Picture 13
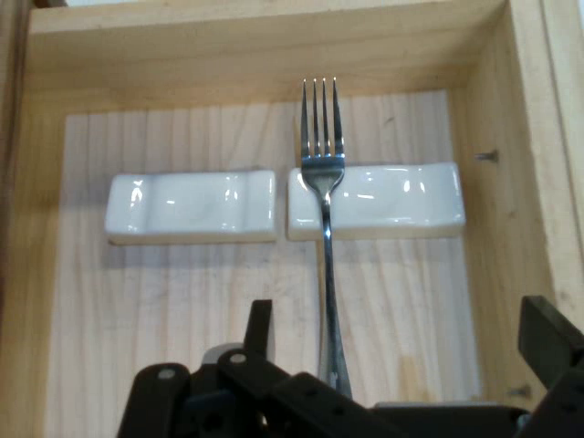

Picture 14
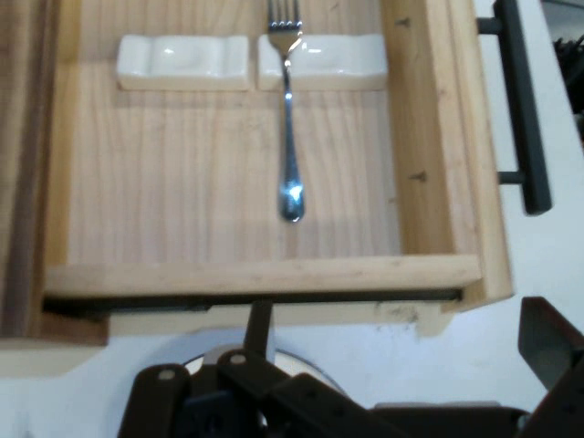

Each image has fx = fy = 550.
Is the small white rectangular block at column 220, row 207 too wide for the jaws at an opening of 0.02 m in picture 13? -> Yes
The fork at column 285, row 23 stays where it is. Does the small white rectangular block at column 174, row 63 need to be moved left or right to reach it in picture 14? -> right
